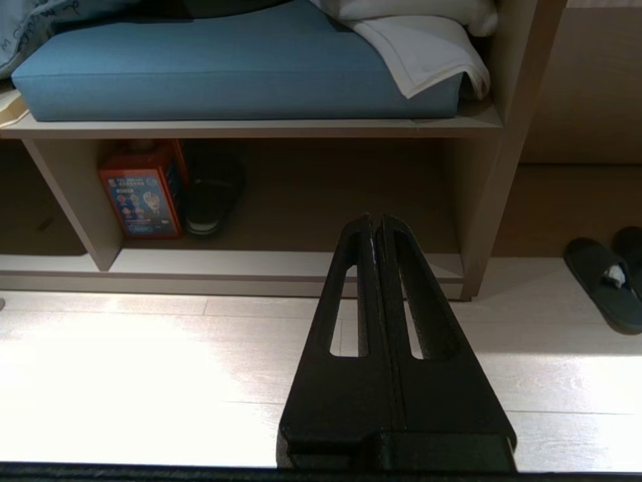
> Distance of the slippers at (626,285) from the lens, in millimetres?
922mm
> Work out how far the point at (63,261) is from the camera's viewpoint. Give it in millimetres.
1006mm
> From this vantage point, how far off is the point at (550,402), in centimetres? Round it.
78cm
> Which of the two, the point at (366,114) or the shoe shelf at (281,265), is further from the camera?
The shoe shelf at (281,265)
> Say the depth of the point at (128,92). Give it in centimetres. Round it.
70cm
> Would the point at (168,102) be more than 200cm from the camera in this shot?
Nope
